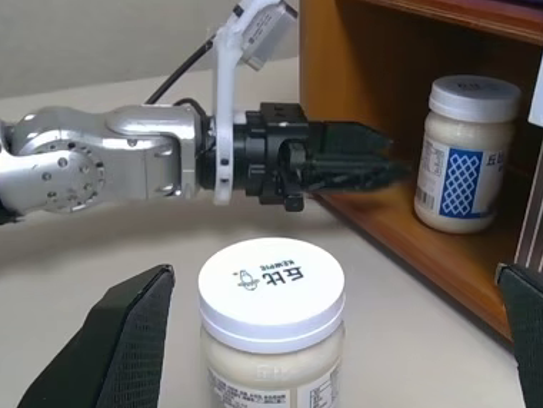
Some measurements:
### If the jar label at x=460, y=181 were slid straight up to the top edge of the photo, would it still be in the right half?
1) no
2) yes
2

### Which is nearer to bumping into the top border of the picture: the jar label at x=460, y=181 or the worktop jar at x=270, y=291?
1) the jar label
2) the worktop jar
1

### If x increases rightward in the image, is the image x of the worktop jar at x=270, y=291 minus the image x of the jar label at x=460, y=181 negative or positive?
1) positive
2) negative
2

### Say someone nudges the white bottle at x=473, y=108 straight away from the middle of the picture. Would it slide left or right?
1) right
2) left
1

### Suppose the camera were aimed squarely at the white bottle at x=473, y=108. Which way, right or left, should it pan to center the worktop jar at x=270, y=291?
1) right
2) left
2

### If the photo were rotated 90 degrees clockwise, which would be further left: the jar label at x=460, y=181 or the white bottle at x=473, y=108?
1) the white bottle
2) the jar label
2

